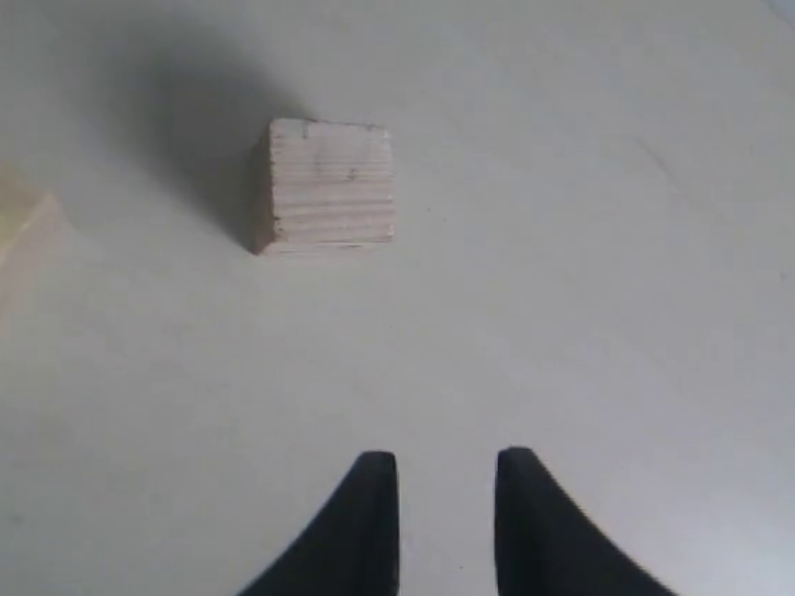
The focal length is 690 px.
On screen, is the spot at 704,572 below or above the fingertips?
Below
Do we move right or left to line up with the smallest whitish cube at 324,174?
Left
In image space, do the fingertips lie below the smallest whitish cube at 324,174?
Yes
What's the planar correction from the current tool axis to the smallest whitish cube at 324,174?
Left: 0.046 metres and up: 0.026 metres
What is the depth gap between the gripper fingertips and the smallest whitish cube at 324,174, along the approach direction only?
0.184 metres
